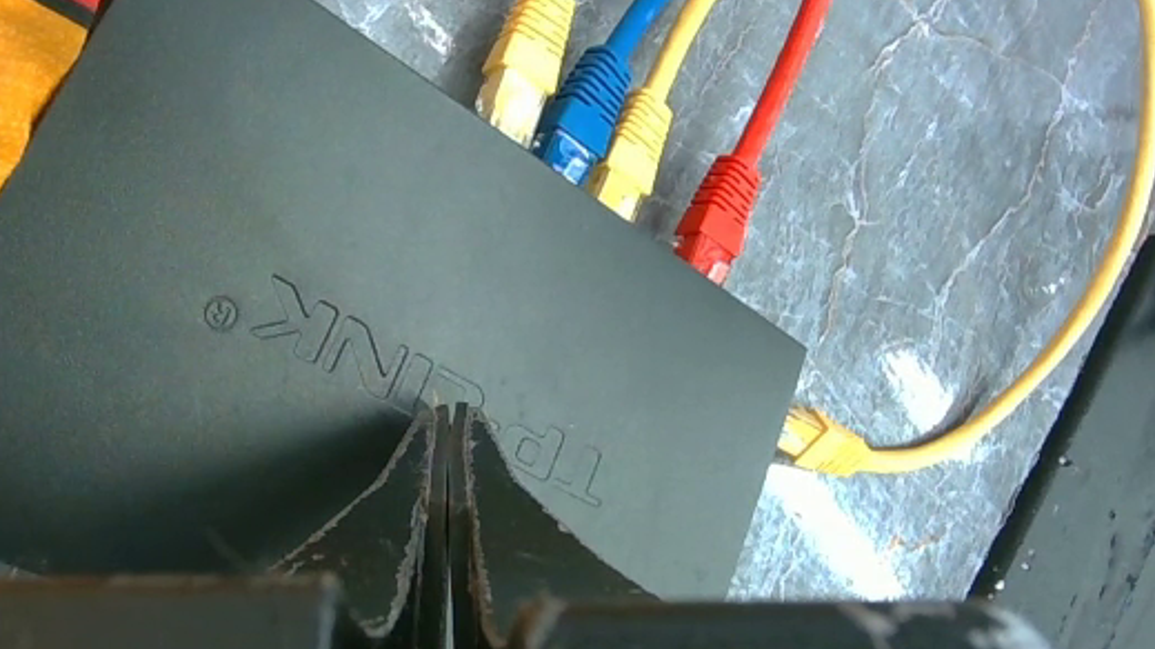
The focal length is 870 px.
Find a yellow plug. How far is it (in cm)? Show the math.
Pixel: (527, 56)
Edges: (496, 44), (558, 74)
Apparent size = √((558 − 496)² + (74 − 44)²) = 69 px
True size ≈ 1.4 cm
Depth = focal length × true size / apparent size = 870 × 1.4 / 69 = 17.7 cm
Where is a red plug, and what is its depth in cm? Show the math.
Pixel: (709, 234)
Edges: (693, 202), (744, 229)
Apparent size = √((744 − 693)² + (229 − 202)²) = 58 px
True size ≈ 1.3 cm
Depth = focal length × true size / apparent size = 870 × 1.3 / 58 = 19.5 cm
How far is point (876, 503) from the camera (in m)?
0.250
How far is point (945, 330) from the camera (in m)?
0.267
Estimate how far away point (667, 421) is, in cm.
17.9
